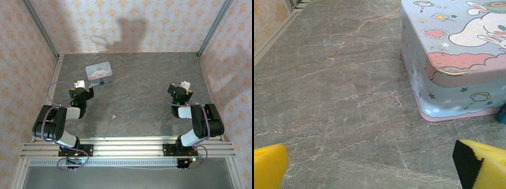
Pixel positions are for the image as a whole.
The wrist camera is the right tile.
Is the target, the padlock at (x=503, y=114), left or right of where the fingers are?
Right
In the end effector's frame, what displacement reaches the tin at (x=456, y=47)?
Right by 0.068 meters, up by 0.042 meters and forward by 0.066 meters
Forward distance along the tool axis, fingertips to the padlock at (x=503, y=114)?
0.066 meters
